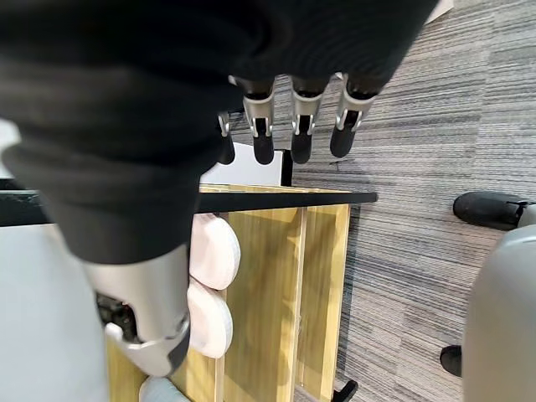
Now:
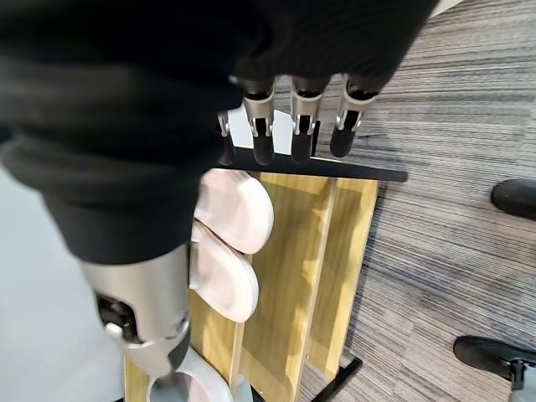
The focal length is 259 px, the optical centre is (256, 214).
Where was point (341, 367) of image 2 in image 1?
[335, 391]
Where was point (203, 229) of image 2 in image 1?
hidden
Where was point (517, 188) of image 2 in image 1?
[476, 199]
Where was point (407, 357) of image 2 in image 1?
[399, 373]
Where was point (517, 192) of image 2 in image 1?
[475, 204]
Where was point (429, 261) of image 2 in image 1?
[407, 275]
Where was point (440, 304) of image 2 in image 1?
[422, 317]
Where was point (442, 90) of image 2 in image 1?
[398, 117]
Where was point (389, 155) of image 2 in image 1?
[359, 178]
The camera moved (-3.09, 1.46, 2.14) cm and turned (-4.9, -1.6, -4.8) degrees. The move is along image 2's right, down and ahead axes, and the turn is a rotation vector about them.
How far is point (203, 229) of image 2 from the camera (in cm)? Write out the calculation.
Match in image 1: hidden, so can't triangulate
Estimated depth ≈ 35.1 cm
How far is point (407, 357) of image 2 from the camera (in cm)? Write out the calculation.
Match in image 1: (399, 373)
Lens distortion: small
With the camera's turn undone = (399, 373) rotated by (4.9, 1.6, 4.8) degrees = (389, 357)
Shift in x = 389 - 407 = -18 px
Pixels from centre = 389 - 256 = 133 px
Depth = (focal length * move right - pixels from centre * move ahead) / shift = (259 * (-3.09) - 133 * 2.14) / (-18) = (-800.31 - 284.62) / (-18) = -1084.93 / (-18) = 60.3 cm
